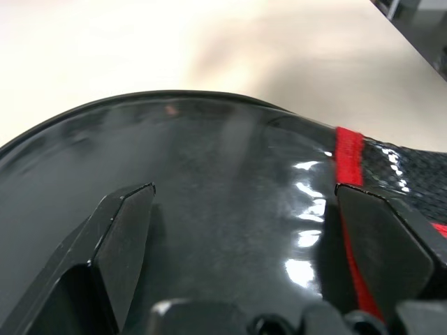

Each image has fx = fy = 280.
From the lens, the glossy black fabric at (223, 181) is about 0.119 m away.
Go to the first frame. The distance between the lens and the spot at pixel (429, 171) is 0.116 m.
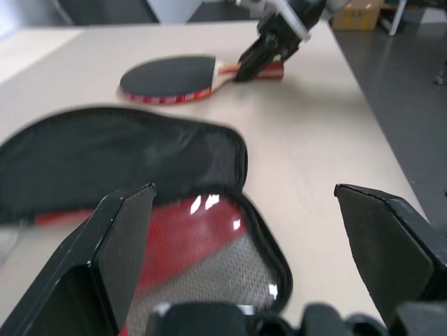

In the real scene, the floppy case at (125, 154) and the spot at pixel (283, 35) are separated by 0.247 m, point to point.
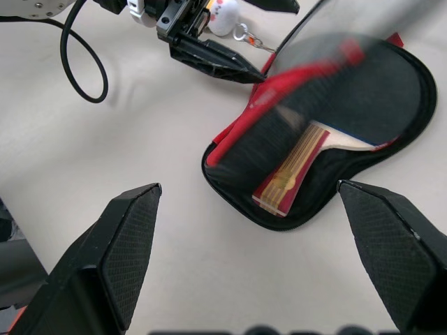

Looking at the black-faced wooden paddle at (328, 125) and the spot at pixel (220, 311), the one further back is the black-faced wooden paddle at (328, 125).
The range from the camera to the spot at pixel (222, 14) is 0.319 m.
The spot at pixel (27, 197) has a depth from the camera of 0.273 m.
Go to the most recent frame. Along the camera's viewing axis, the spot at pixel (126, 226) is 0.072 m out.
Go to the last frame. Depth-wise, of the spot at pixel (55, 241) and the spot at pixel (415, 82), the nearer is the spot at pixel (55, 241).
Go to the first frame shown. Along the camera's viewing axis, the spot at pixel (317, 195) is 0.114 m out.
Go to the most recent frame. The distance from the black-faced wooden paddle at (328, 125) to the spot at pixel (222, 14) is 0.179 m.
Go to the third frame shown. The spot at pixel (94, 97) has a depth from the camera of 0.314 m.
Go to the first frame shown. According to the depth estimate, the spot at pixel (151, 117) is 0.146 m from the camera.
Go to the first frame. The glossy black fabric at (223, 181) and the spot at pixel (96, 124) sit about 0.076 m from each other.
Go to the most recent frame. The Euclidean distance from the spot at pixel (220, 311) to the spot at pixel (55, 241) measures 0.164 m.
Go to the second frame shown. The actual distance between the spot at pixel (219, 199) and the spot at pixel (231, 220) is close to 0.021 m.
